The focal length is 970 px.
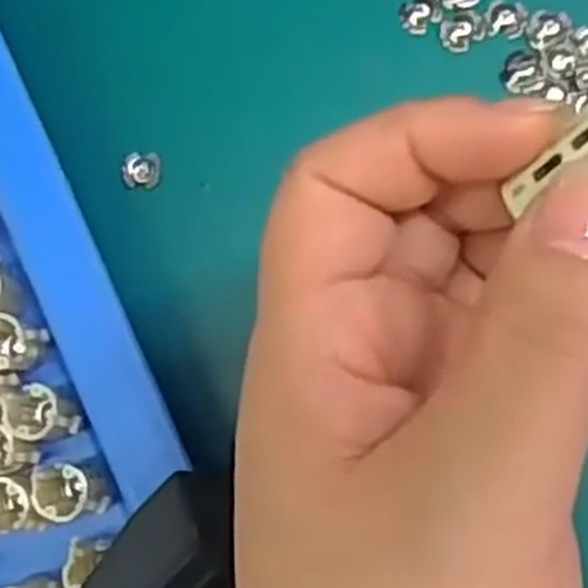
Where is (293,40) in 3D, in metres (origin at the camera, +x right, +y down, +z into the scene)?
(-0.001, -0.067, 0.264)

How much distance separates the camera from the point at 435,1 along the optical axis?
25.8cm

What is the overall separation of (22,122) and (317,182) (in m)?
0.10

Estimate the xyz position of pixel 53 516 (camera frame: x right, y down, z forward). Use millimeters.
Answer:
(-58, 54, 230)

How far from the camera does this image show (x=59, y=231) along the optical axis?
223 mm

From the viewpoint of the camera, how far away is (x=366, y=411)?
15.2 centimetres

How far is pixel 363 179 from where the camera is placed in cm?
16.6

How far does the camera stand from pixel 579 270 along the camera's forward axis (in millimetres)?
145

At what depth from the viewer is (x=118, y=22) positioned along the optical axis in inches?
10.64

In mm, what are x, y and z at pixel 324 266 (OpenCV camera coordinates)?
(5, -4, 162)

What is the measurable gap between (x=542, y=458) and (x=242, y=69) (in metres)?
0.16

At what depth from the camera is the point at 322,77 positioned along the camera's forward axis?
0.859 feet

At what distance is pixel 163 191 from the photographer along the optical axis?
26.1 centimetres

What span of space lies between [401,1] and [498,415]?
152 millimetres

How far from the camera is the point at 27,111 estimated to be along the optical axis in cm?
23.0
